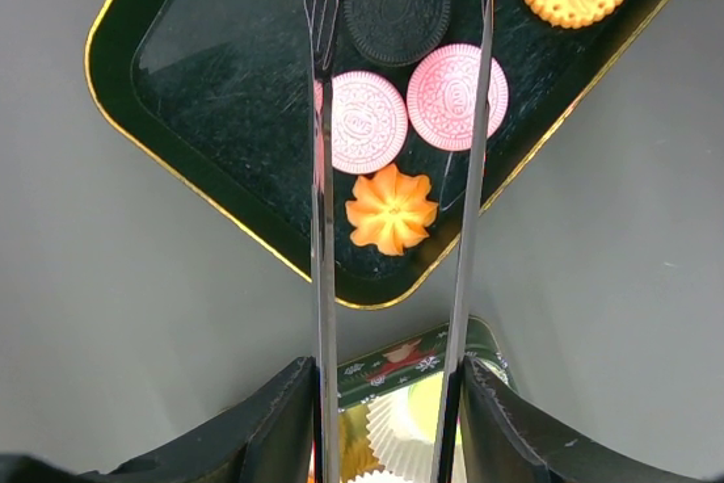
**Question:** If I flick the black tray at pixel (x=197, y=70) sideways toward whichever left-or-right border of the image is farthest, does it go right or left?
**Answer:** Right.

**Question:** If detections are sorted by top-left-origin y in descending order, which comes first, the dark round cookie at pixel (x=395, y=24) or the orange star cookie at pixel (x=390, y=211)?
**Answer:** The orange star cookie.

